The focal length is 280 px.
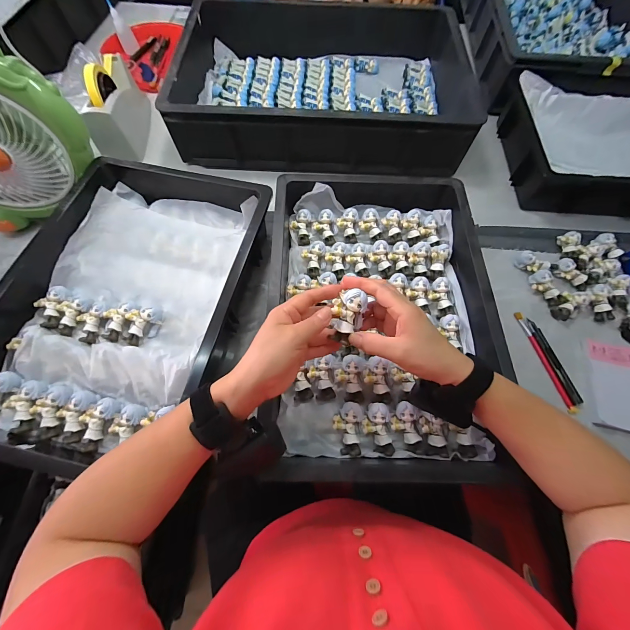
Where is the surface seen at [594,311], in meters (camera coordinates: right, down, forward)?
(0.457, -0.005, 0.462)

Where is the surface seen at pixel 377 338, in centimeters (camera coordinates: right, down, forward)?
(6.3, 2.4, 28.6)

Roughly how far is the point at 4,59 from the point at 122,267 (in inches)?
10.97

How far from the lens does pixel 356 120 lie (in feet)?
1.691

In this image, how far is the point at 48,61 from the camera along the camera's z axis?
2.181 feet

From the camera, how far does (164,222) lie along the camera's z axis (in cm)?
50.3

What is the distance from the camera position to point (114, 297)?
43.7 centimetres

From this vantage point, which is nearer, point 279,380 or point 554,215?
point 279,380

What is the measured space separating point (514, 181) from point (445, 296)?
0.347 m

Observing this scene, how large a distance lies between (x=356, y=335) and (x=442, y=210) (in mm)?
324

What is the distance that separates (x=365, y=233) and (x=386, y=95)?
0.405m

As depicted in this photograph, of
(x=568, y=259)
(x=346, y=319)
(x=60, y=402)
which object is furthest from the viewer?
(x=568, y=259)

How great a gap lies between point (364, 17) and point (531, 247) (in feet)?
2.238

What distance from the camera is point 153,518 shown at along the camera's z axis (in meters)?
0.247

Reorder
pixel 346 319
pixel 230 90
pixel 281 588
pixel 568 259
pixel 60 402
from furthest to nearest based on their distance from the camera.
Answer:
pixel 230 90, pixel 568 259, pixel 60 402, pixel 346 319, pixel 281 588

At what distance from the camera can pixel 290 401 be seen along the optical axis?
15.33 inches

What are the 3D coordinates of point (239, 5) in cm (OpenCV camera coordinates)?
(-17.8, -73.6, 67.0)

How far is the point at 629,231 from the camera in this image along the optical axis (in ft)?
1.617

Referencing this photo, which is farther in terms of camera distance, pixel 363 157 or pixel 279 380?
pixel 363 157

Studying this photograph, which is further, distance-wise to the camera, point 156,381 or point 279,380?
point 156,381

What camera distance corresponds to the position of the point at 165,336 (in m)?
0.421

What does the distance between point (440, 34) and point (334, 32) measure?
25.7 cm

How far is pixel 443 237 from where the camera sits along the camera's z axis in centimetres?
49.3
